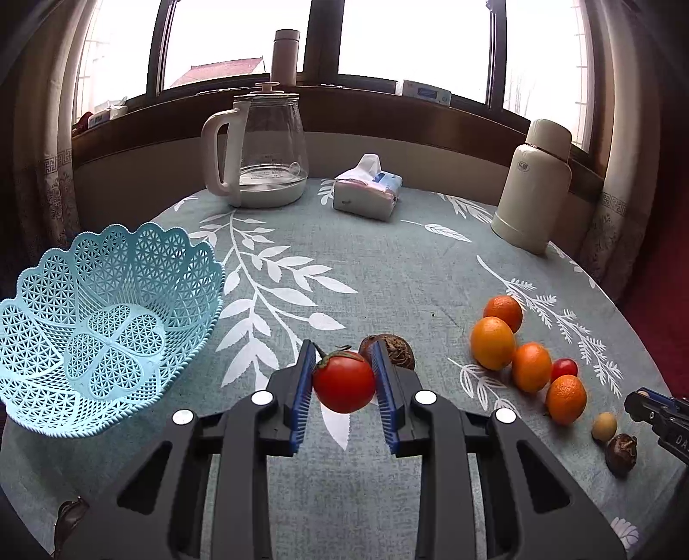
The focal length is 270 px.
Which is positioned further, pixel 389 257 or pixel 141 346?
pixel 389 257

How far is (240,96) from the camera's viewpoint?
0.305 m

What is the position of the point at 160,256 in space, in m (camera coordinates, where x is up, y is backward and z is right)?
(0.024, -0.203, -0.168)

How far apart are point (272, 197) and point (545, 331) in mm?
415

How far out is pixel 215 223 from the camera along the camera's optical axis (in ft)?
1.068

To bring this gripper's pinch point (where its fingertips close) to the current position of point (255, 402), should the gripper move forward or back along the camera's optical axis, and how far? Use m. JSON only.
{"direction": "back", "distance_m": 0.058}

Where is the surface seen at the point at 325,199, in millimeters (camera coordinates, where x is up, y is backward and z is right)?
(143, -441, -29)

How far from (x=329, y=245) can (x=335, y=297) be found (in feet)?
0.290

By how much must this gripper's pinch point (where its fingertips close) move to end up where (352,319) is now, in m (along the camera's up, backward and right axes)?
(0.004, -0.087, 0.009)

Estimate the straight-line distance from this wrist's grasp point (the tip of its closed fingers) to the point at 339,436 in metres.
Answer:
0.055

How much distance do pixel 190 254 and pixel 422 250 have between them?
0.259 m

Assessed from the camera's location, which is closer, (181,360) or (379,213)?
(181,360)

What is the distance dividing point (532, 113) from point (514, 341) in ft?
2.901

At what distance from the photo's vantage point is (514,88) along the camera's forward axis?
53.2 centimetres

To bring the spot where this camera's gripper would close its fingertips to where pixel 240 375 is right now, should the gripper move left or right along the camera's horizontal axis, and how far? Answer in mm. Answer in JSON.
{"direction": "left", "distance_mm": 68}

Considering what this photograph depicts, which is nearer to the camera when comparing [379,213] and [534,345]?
[534,345]

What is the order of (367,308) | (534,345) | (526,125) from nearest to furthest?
(534,345) → (367,308) → (526,125)

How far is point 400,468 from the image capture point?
0.390 feet

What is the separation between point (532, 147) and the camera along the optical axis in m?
0.322

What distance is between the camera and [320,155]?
1.874ft

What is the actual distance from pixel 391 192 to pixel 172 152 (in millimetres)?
573

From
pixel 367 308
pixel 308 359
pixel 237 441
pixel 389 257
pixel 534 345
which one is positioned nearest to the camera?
pixel 237 441

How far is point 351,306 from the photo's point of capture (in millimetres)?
230

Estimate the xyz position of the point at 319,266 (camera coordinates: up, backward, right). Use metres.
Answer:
(0.016, -0.272, -0.023)

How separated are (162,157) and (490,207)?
839mm

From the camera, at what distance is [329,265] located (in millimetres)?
276

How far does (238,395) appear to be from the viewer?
0.149 metres
